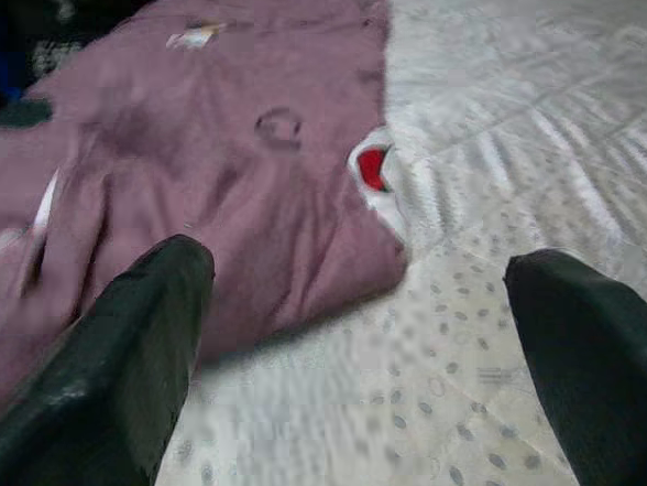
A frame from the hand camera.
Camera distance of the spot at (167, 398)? About 3.0 in
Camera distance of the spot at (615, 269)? About 12.4 in
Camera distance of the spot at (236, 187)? About 10.0 in
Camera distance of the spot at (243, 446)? About 8.3 in
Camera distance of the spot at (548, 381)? About 3.4 in
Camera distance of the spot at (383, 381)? About 9.5 in
